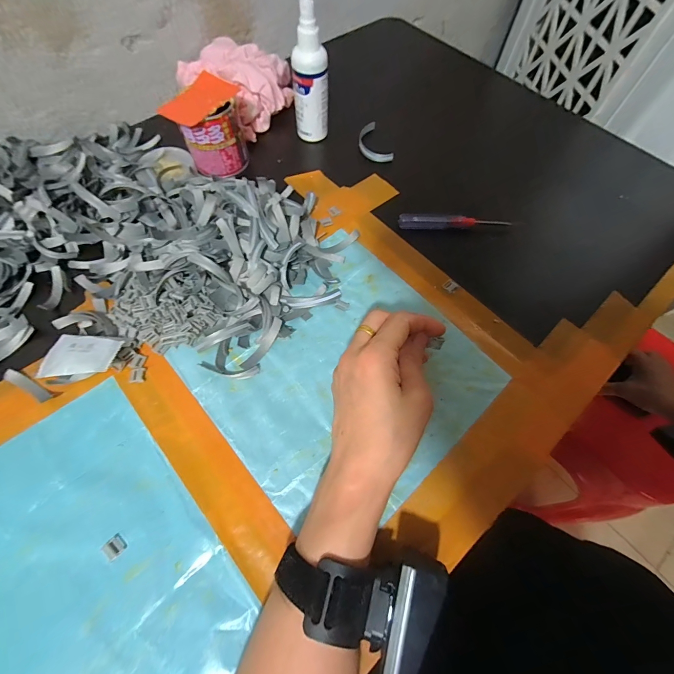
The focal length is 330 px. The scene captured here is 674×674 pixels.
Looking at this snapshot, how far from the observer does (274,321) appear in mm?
298

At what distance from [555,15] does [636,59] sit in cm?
21.8

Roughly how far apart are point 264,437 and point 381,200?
0.967ft

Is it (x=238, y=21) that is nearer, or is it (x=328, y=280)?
(x=328, y=280)

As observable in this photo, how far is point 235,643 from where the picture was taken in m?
0.21

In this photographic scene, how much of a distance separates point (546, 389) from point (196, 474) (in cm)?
30.7

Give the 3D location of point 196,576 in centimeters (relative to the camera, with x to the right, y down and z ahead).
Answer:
(-9.7, 16.5, 22.7)

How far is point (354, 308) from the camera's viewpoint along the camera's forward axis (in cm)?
32.2

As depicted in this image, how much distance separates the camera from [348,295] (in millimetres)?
328

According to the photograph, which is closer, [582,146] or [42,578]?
[42,578]

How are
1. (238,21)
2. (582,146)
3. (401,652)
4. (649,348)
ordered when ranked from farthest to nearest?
(649,348) > (582,146) > (238,21) > (401,652)

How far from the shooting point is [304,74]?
0.36 m

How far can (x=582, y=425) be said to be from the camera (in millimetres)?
556

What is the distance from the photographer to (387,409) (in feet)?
0.69

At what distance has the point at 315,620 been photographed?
0.560 ft

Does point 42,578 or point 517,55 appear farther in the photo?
point 517,55

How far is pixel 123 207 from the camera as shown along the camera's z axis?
35.3 cm

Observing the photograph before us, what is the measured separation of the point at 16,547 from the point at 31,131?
42.9 cm

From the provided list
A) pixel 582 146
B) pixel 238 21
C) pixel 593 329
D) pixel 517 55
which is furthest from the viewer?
pixel 517 55

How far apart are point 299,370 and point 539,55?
0.83 metres

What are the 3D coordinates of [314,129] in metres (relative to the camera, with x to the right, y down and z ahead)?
(-0.028, -0.259, 0.410)

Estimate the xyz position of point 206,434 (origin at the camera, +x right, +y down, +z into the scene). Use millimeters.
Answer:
(-106, 79, 267)

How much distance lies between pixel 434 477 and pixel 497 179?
1.818 feet
